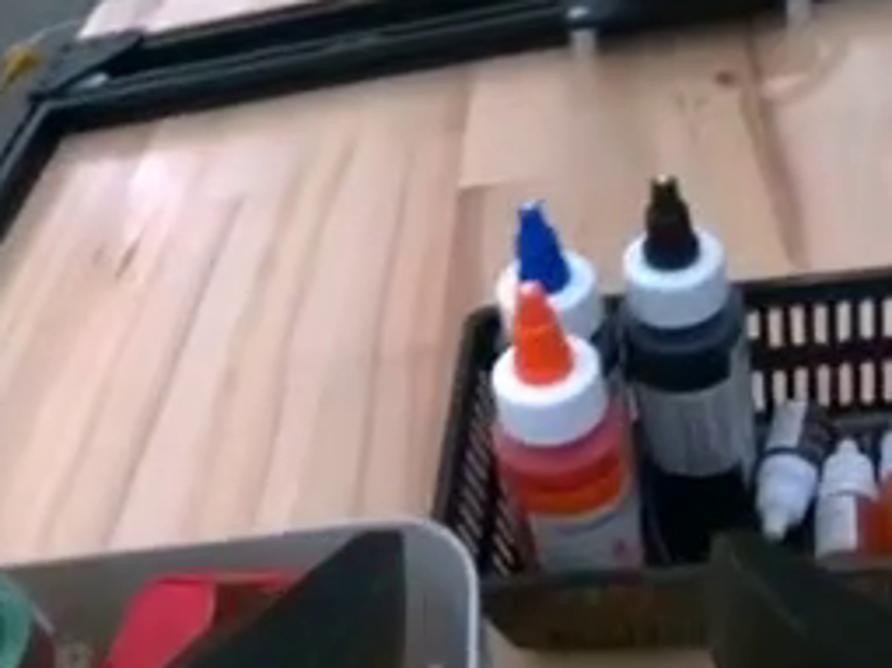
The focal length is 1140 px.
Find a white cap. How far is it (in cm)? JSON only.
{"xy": [673, 299], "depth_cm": 29.8}
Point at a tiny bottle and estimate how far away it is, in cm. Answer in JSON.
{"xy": [851, 484], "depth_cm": 33.4}
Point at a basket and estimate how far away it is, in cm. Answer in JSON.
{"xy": [865, 337], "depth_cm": 35.2}
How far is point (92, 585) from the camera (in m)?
0.299
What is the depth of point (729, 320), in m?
0.309
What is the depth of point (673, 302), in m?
0.299
